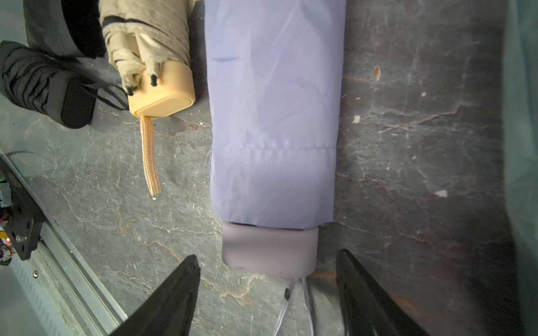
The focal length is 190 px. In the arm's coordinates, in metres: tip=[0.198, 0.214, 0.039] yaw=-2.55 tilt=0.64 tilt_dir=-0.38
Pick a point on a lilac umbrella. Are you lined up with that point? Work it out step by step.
Lilac umbrella: pixel (269, 246)
Where the gripper would land if it went straight down: (270, 264)
Offset right in the image ≈ -0.001 m
Offset up in the image ≈ 0.009 m
Image right, in the arm's axes = (cos(yaw), sin(yaw)) = (cos(-2.55), sin(-2.55)) = (-0.830, -0.558)
Image up, in the arm's axes = (-sin(yaw), cos(yaw)) = (0.558, -0.830)
Move = offset right * image right + offset up * image up = -0.001 * (-0.830, -0.558) + 0.009 * (0.558, -0.830) = (0.006, -0.007) m
Goal = tip + move = (0.198, 0.214) + (0.006, -0.007) = (0.204, 0.207) m
Distance to move = sqrt(0.006^2 + (-0.007)^2) = 0.009 m
Lined up (within 0.02 m)? 0.009 < 0.02, so yes
